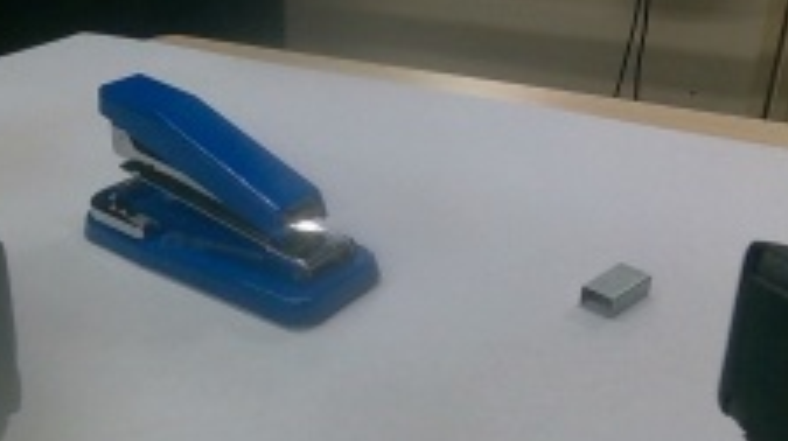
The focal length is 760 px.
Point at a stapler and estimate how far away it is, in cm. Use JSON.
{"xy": [211, 215], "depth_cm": 29.5}
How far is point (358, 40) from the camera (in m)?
1.724
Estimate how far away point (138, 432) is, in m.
0.222
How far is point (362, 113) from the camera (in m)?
0.463
